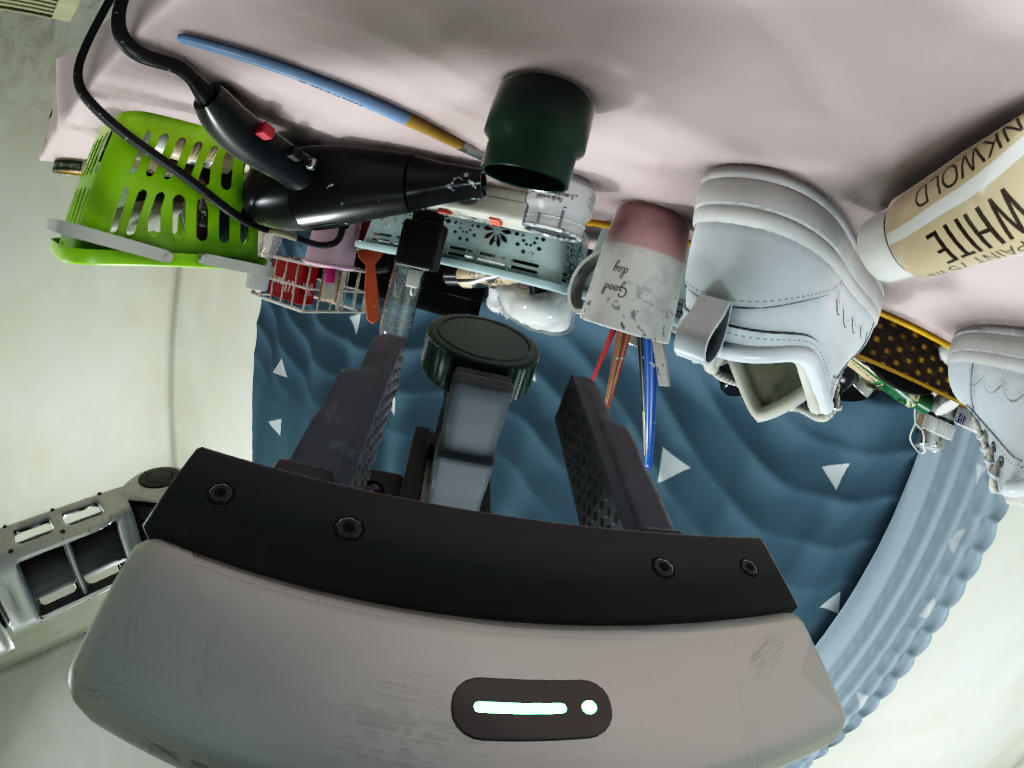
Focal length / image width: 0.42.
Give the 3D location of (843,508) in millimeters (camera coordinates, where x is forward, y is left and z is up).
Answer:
(568, -582, -218)

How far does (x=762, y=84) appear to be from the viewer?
0.095m

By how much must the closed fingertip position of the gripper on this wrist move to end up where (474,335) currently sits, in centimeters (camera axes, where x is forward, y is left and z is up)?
(1.2, 0.4, 1.7)

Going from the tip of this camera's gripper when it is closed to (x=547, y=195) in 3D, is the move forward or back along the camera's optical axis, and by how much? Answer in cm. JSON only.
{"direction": "forward", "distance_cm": 12.1}

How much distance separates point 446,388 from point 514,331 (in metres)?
0.043

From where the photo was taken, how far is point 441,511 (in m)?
0.064

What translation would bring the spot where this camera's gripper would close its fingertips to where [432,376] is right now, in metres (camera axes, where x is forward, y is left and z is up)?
(0.004, 0.019, 0.001)

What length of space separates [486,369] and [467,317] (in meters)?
0.040

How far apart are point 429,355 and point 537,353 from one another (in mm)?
42

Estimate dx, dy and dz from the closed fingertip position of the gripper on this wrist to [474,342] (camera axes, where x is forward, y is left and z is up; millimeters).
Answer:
(6, 4, 14)

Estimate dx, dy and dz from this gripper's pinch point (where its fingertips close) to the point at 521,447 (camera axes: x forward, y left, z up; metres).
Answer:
(0.652, -0.028, -0.122)

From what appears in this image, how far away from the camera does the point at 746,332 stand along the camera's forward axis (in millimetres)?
174

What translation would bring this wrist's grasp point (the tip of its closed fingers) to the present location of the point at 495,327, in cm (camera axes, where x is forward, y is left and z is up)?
(2.5, -0.3, 2.2)

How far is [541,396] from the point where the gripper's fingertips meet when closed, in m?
0.627

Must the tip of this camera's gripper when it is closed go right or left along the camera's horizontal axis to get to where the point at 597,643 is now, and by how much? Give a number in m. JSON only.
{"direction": "right", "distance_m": 0.021}

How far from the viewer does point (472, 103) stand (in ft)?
0.603

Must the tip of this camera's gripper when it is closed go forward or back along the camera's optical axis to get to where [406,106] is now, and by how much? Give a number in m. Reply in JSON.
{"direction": "forward", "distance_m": 0.048}

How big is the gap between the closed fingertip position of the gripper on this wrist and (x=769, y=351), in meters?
0.132

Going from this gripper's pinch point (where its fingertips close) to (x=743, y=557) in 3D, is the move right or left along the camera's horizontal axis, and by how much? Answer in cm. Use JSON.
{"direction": "right", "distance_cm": 5.5}

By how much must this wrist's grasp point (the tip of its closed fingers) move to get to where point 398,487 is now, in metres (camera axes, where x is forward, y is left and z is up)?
(0.057, 0.048, -0.055)
